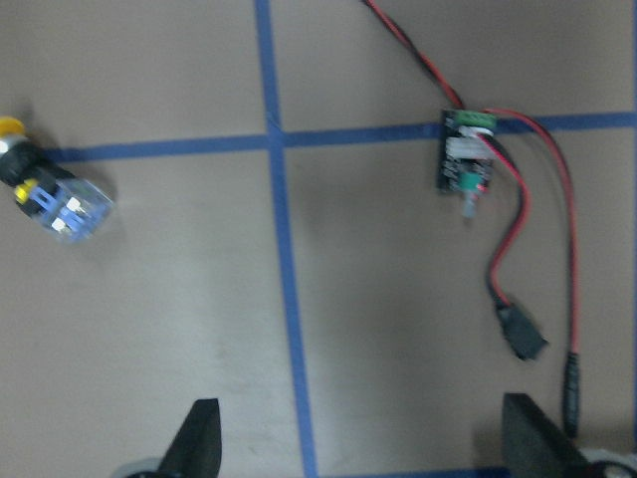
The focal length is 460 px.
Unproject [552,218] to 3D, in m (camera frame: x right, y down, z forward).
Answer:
(0.154, -0.015, 0.308)

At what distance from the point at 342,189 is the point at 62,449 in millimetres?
275

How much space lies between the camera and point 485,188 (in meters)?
0.30

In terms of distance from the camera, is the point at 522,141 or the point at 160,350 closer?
the point at 522,141

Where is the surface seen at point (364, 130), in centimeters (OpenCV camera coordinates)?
(2.8, -7.1, 30.0)

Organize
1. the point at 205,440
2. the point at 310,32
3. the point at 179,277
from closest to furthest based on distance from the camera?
the point at 205,440, the point at 310,32, the point at 179,277

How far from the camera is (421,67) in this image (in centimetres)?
29.4

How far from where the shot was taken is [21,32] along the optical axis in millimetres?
293

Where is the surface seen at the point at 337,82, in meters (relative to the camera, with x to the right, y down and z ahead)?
(0.011, -0.102, 0.295)

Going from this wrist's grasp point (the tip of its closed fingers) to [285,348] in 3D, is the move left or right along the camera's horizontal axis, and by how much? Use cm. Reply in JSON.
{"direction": "left", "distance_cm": 3.8}

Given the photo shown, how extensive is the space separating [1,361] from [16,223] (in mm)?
100

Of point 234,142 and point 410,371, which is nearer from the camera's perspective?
point 234,142

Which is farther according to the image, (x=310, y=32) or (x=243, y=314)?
(x=243, y=314)

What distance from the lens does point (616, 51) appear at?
0.29m

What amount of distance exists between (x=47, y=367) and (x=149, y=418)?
0.262 ft

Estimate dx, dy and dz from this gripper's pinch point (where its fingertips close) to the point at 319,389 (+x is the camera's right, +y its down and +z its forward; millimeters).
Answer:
(-13, 48, 166)

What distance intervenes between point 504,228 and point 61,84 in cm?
30.5

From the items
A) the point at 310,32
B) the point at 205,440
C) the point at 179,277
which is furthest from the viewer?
the point at 179,277

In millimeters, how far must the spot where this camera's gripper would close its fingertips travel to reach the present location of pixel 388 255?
162

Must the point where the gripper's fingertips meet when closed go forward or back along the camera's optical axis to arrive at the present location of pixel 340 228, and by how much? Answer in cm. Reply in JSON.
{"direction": "forward", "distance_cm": 14.9}

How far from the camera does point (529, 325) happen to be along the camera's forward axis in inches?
12.08

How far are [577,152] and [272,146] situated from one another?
20.0 centimetres

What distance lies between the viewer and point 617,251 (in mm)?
311

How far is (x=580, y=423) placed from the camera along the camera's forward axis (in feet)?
1.08

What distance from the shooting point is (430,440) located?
0.33 m

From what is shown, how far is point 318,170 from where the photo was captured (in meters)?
0.30

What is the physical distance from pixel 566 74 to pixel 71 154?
325mm
